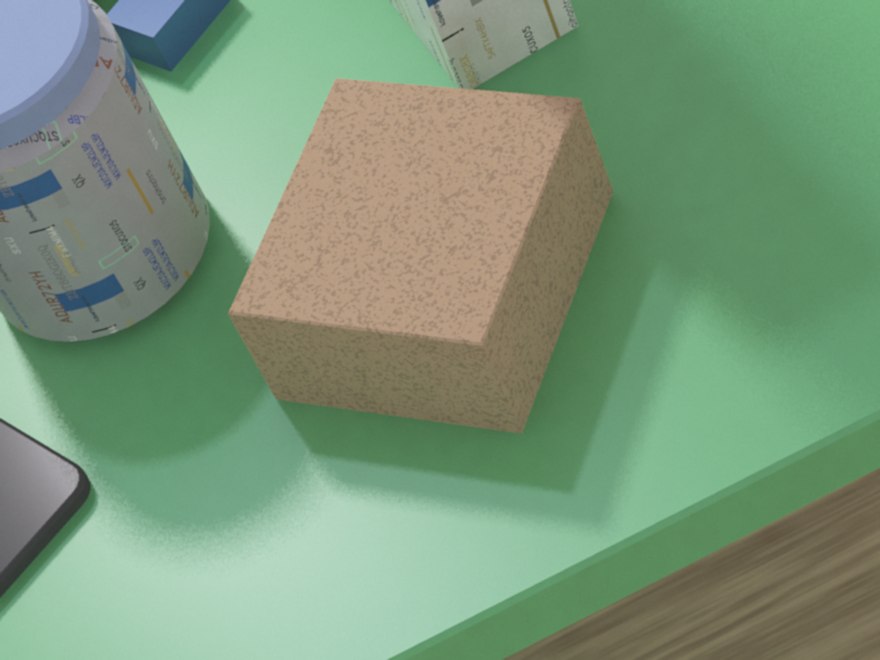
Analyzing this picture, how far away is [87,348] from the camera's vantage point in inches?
39.56

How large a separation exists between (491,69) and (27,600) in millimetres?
269

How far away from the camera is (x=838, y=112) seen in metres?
0.973

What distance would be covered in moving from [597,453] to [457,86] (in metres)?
0.186

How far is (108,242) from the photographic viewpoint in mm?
965

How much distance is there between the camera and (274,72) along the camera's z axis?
106.5cm

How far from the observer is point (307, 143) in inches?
37.85

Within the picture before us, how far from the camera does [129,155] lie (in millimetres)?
954

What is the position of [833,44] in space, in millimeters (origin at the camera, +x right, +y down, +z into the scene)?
(146, -106, 993)

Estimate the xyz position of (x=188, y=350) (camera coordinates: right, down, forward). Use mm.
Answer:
(-93, 8, 990)

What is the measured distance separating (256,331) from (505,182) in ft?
0.329

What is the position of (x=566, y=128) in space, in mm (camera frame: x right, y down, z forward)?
(44, -70, 932)

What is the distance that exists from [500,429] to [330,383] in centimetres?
6.3

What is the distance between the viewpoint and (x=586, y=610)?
90.5cm

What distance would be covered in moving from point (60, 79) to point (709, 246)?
0.235 metres

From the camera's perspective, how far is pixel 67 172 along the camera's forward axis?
3.068 ft

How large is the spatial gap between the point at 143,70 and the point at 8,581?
0.243m

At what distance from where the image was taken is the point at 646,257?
95.7 cm
